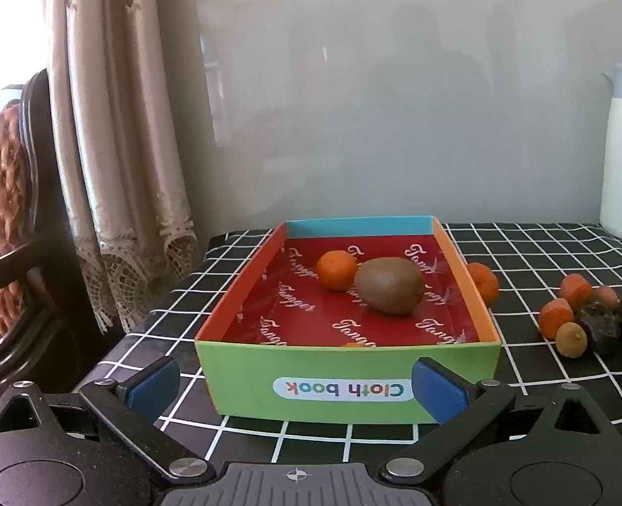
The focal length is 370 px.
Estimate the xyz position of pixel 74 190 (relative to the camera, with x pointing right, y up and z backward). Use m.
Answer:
(-0.378, 0.106, -0.500)

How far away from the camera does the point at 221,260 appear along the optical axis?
1.586 ft

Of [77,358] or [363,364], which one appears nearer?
[363,364]

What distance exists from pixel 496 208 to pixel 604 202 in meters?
0.19

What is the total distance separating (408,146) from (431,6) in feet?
0.79

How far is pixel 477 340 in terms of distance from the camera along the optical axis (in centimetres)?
20.4

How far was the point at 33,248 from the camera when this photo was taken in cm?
50.1

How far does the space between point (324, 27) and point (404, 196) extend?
0.992 ft

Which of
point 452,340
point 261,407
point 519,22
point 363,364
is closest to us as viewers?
point 363,364

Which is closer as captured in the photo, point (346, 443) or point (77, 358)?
point (346, 443)

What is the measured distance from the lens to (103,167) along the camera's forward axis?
0.50 metres

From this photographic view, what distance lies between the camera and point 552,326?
0.24 m

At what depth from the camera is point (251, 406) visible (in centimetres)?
20.6

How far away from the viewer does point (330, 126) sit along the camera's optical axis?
1.850ft

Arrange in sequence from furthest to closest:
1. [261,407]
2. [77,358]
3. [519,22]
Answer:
[77,358]
[519,22]
[261,407]

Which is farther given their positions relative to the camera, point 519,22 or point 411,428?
point 519,22

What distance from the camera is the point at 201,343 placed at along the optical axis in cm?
19.3

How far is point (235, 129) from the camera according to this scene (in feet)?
1.96

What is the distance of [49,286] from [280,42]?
1.928 ft

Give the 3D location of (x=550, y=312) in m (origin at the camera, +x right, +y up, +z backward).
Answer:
(0.190, -0.044, -0.245)

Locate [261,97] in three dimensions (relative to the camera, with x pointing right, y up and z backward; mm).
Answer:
(-80, 257, -570)

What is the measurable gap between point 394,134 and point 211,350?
1.530ft

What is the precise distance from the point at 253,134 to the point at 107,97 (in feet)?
0.83
